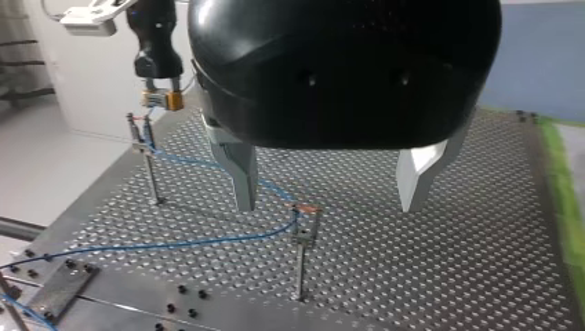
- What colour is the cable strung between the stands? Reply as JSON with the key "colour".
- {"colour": "blue"}
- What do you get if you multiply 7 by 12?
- Multiplying 7 by 12 gives 84.
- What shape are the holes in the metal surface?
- Small and round
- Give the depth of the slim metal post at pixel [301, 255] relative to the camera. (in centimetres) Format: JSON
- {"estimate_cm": 51.9}
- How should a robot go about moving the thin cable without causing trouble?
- Grip it gently and move it slowly so that it doesn't snag or pull on the posts holding it.
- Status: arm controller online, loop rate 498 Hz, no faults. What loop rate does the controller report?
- 498 Hz
